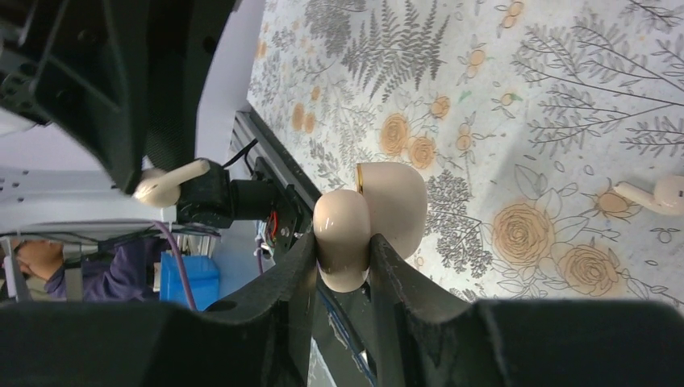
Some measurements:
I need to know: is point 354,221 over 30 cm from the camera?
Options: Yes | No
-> No
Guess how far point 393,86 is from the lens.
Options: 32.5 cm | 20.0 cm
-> 32.5 cm
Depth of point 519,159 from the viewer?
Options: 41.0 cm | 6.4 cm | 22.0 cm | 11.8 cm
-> 22.0 cm
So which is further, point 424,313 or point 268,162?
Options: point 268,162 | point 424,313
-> point 268,162
